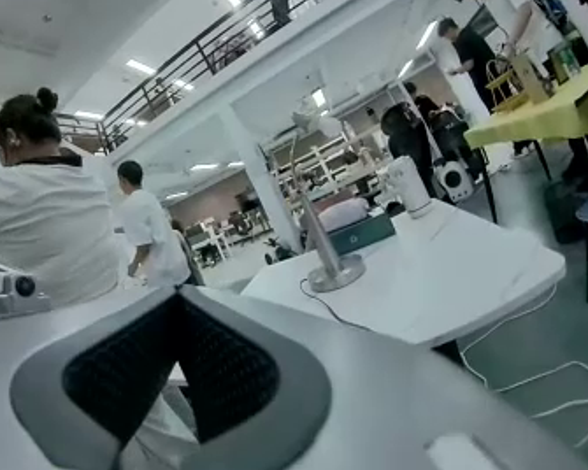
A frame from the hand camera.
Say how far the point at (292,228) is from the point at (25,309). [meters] 3.29
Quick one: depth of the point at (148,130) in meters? 3.39
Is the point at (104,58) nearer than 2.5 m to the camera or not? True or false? false
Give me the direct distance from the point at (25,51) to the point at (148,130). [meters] 3.60
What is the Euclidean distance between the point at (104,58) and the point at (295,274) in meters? 5.63
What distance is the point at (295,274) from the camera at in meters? 0.91
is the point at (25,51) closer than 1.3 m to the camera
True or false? false
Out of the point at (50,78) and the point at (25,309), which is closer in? point at (25,309)
